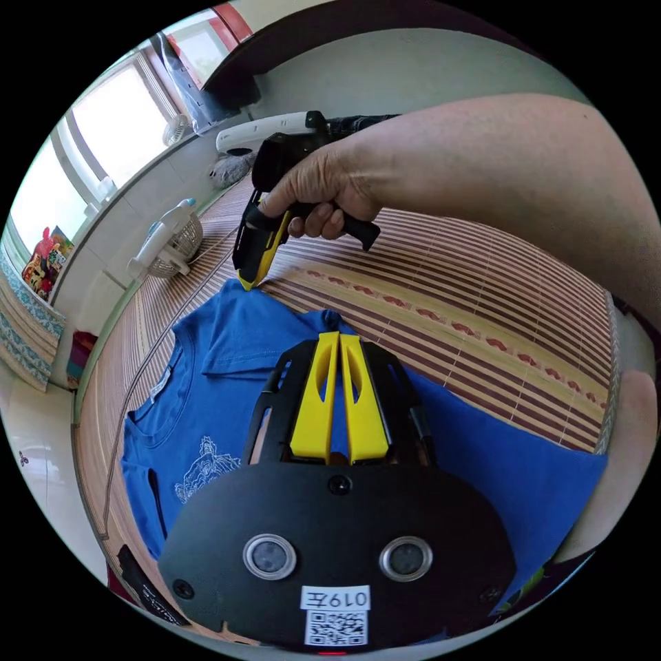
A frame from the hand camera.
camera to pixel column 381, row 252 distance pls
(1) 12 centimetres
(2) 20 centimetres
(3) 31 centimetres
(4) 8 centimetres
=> 3
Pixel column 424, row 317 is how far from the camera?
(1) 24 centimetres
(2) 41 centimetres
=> 1
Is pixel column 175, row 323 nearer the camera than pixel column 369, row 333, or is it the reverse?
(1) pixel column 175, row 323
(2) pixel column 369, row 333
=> 2
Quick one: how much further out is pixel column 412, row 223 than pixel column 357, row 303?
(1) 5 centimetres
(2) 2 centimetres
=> 1
